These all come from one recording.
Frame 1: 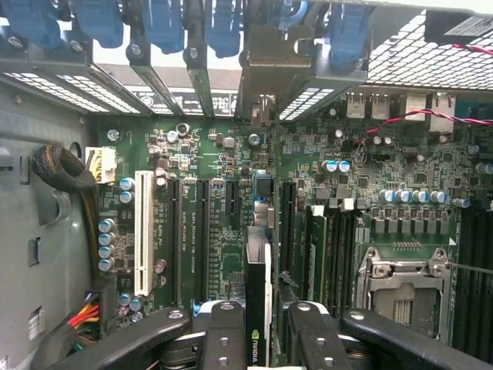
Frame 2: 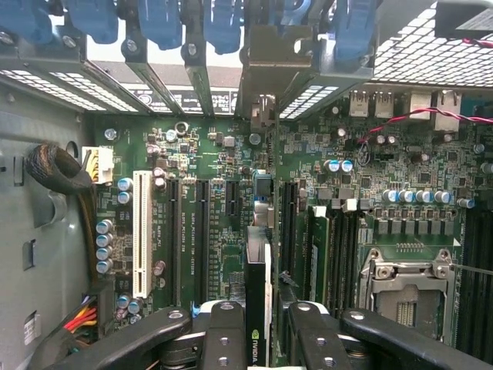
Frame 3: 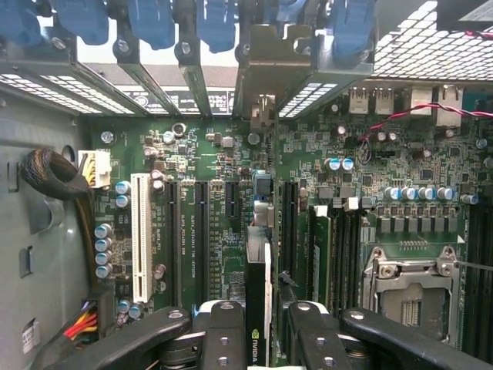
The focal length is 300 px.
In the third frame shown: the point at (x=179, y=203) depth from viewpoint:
21 cm
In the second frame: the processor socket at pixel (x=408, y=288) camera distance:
23 cm
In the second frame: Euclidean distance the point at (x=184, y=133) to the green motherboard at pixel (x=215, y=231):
7 cm
